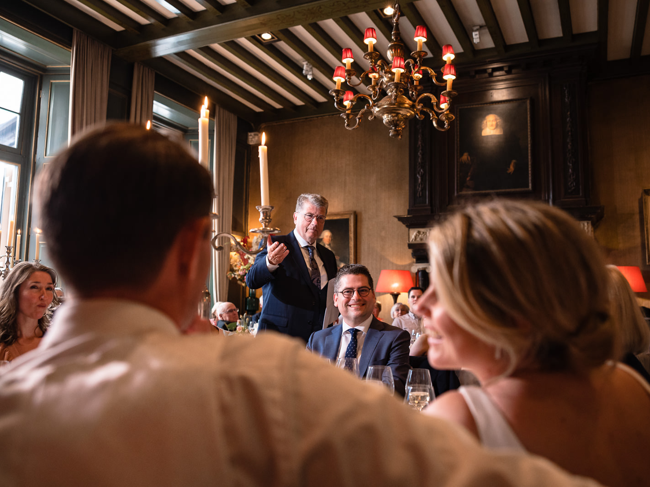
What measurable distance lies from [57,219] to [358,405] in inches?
16.1

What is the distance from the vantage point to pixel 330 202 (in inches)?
320

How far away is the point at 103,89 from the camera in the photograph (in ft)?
19.5

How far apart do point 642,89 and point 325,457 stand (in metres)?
7.71

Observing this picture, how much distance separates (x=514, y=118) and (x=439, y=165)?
110cm

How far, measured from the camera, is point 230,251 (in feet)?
25.4

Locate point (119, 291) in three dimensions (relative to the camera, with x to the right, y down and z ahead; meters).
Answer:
(-0.24, 0.06, 0.61)

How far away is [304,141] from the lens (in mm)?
8454

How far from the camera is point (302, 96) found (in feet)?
26.1

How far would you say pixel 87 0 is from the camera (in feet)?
17.3

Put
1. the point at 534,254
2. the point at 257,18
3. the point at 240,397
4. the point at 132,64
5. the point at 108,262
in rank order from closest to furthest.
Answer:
1. the point at 240,397
2. the point at 108,262
3. the point at 534,254
4. the point at 257,18
5. the point at 132,64

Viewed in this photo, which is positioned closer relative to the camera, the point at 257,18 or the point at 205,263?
the point at 205,263

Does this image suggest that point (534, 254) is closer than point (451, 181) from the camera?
Yes

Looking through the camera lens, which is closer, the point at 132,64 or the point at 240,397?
the point at 240,397

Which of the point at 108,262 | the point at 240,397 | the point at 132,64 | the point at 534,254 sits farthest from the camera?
the point at 132,64

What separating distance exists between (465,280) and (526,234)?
4.5 inches

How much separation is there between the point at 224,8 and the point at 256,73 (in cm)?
182

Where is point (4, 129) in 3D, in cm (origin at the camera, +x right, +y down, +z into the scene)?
(-358, -128, 593)

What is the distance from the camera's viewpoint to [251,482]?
49cm

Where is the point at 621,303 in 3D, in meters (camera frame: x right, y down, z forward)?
(1.07, 0.22, 1.86)

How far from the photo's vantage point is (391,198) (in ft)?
25.5

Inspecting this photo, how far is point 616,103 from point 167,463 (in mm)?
7689

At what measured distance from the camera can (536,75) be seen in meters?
6.53
